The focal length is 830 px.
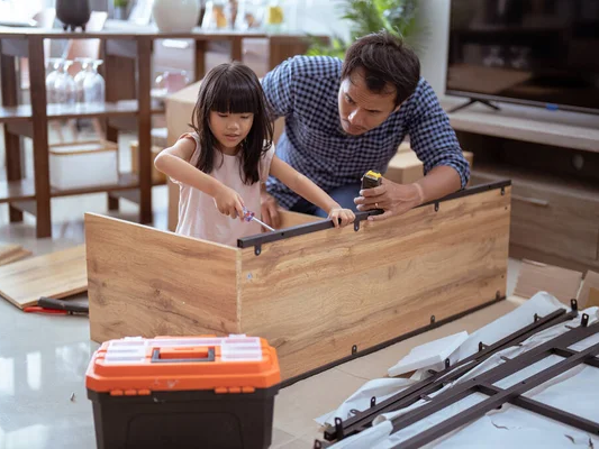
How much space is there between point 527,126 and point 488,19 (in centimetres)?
53

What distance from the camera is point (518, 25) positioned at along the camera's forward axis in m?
3.26

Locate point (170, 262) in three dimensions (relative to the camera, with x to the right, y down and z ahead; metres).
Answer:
(-0.30, 0.09, 1.91)

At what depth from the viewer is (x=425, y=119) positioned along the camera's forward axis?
2421 mm

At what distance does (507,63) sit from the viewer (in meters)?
3.34

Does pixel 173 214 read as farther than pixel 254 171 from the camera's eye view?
Yes

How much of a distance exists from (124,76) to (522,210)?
184 centimetres

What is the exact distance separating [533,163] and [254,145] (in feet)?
5.69

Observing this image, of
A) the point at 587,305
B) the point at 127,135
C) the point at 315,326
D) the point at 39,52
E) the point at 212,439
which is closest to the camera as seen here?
the point at 212,439

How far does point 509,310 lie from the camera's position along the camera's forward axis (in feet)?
8.52

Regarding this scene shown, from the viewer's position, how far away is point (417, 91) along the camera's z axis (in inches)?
94.8

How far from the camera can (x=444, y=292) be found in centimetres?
242

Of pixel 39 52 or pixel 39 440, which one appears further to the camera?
pixel 39 52

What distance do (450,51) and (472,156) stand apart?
0.57 m

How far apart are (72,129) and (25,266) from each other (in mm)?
2447

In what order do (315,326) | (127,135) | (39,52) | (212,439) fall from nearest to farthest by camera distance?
(212,439), (315,326), (39,52), (127,135)

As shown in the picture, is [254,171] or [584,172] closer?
[254,171]

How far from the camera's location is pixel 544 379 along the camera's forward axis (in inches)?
75.5

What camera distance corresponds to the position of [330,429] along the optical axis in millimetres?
1702

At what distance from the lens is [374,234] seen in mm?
2119

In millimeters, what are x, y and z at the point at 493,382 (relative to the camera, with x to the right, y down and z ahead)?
(451, 366, 1928)

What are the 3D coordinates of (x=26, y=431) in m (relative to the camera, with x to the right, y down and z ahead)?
(-0.57, 0.44, 1.75)

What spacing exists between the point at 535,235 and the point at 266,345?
1.75 m
